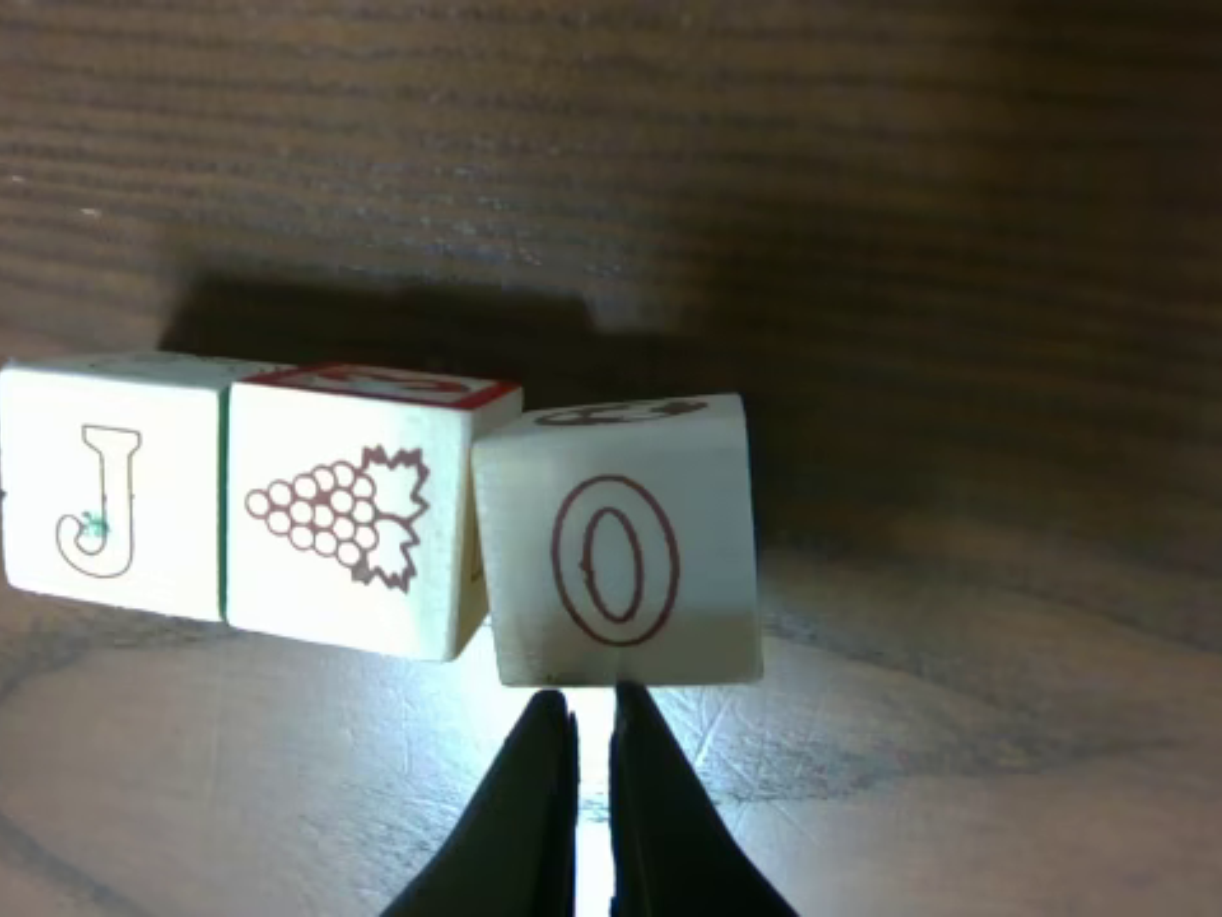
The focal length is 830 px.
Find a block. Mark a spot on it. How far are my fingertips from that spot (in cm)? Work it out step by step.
Where the fingertips would meet: pixel (573, 758), depth ~ 9.5 cm
Block: pixel (614, 482), depth ~ 8.7 cm
Forward = object depth - fingertip depth = 8.7 - 9.5 = -0.8 cm
Right of the fingertips ~ 0.4 cm
Down from the fingertips ~ -3.2 cm
Distance = sqrt(forward**2 + right**2 + down**2) = sqrt((-0.8)**2 + 0.4**2 + (-3.2)**2) = 3.3 cm
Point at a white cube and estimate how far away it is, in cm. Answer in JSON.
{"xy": [110, 419], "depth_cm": 9.8}
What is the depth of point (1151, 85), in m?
0.100
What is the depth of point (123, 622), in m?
0.138
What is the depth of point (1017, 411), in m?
0.109
